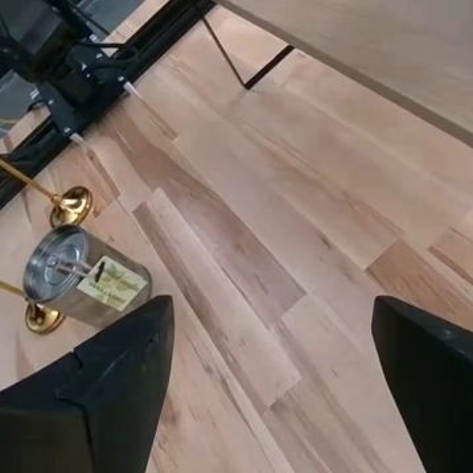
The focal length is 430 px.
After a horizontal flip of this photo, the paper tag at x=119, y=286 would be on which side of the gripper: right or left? Right
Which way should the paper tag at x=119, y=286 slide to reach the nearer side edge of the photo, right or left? Left
